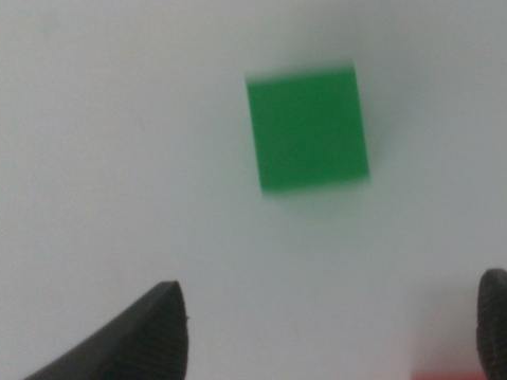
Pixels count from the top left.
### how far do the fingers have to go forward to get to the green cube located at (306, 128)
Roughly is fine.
Along where the gripper points, the separation between its tips and the green cube located at (306, 128) is 10 cm.

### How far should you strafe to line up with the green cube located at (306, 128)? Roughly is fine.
Relative to the jaws, the side-to-side position of the green cube located at (306, 128) is 1 cm left.

